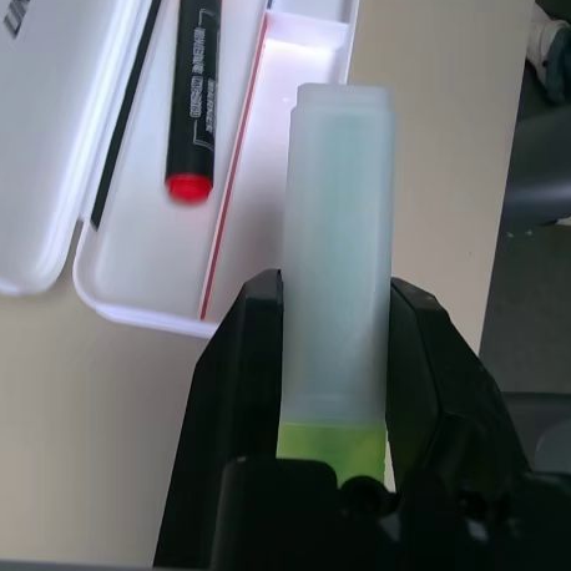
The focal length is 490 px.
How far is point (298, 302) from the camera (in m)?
0.105
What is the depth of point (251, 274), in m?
0.189
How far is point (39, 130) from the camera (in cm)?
16.2
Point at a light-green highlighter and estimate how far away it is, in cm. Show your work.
Position in the image: (337, 247)
Opposite edges: (283, 283), (389, 286)
Size in the image = √((389 − 283)² + (286 − 283)²) = 106 px
Real size ≈ 2.3 cm
Distance = focal length × real size / size in the image = 490 × 2.3 / 106 = 10.6 cm
